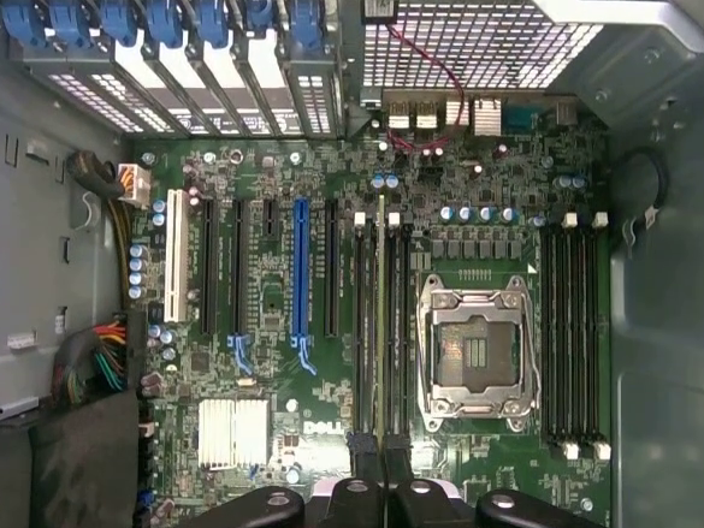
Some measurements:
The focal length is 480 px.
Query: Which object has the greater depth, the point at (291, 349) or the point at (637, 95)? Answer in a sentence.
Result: The point at (291, 349) is deeper.
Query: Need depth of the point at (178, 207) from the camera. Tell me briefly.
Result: 30.8 centimeters or so.
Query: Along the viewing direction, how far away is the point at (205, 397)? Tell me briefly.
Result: Close to 31.4 centimeters.
